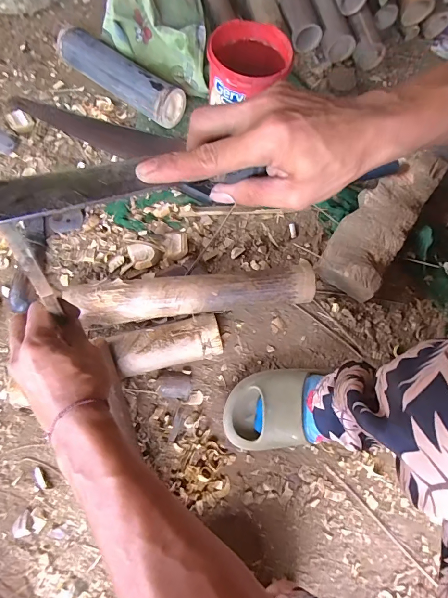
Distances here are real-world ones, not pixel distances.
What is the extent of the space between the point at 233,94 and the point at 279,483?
0.629m

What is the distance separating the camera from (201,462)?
51.3 centimetres

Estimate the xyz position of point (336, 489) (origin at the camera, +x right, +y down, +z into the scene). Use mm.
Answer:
(167, 283, 514)

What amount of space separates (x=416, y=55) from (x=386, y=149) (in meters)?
0.816

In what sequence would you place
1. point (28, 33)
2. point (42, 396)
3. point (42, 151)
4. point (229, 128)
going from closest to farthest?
1. point (229, 128)
2. point (42, 396)
3. point (42, 151)
4. point (28, 33)

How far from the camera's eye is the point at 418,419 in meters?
0.163

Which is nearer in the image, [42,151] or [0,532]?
[0,532]

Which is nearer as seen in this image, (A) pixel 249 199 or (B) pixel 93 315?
(A) pixel 249 199

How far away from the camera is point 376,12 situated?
774 mm

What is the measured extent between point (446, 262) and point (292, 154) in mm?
535

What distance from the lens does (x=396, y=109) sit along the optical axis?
0.756ft

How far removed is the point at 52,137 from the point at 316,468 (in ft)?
2.489

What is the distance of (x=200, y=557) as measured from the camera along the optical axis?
0.204 metres

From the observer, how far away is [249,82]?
0.560 meters

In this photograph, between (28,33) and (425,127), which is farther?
(28,33)

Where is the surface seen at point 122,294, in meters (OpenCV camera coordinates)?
(-0.155, -0.007, 0.528)

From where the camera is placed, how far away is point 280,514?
0.504 meters

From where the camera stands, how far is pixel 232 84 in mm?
573

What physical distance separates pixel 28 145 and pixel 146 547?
2.378 feet

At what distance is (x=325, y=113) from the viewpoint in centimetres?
22.3

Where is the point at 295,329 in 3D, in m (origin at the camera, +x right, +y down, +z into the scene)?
(0.122, 0.051, 0.590)

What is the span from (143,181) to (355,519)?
1.784 feet

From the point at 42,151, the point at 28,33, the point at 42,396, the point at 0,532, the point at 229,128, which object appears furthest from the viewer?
the point at 28,33
